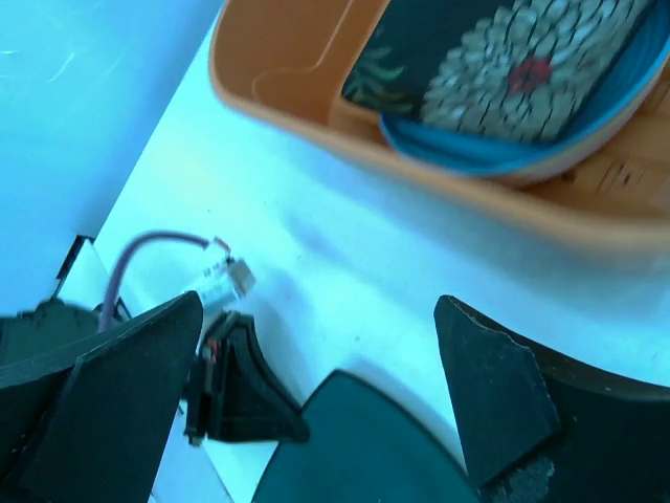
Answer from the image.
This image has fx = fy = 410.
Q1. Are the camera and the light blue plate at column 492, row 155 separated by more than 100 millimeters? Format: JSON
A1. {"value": true}

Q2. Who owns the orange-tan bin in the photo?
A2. The photo can't tell us who owns the bin.

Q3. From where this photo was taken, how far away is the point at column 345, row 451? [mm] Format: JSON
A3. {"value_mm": 350}

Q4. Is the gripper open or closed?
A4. The gripper is open, with a wide gap between its fingers.

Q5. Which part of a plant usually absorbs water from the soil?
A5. The roots usually absorb water from the soil.

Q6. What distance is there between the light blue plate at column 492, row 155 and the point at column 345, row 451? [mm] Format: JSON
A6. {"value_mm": 264}

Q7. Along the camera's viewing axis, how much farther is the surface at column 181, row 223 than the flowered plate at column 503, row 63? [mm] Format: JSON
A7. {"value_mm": 331}

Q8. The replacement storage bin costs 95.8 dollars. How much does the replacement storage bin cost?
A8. It costs 95.8 dollars.

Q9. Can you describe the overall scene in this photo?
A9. A white surface holds an orange-tan bin containing a dark item with a flower pattern and something with a curved blue rim. Dark gripper fingers reach in from the lower part of the view, near a dark teal shape with a curved edge. A purplish cable with a pale connector is visible on the left.

